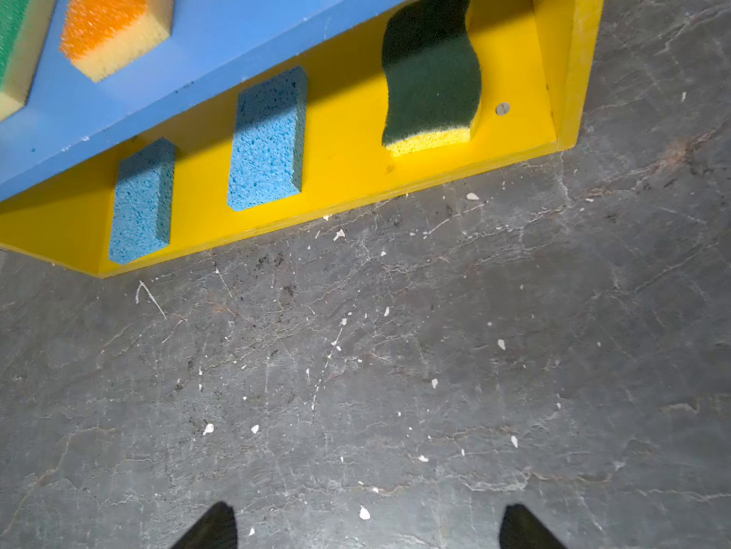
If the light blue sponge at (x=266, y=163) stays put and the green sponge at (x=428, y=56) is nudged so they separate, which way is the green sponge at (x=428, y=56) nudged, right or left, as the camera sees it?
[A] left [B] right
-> [B] right
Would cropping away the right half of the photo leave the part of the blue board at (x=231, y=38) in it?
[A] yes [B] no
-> [A] yes
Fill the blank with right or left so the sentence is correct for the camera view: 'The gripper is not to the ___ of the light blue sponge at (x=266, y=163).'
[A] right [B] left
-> [B] left
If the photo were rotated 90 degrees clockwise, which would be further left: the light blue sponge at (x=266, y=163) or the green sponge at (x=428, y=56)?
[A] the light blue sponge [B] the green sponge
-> [A] the light blue sponge
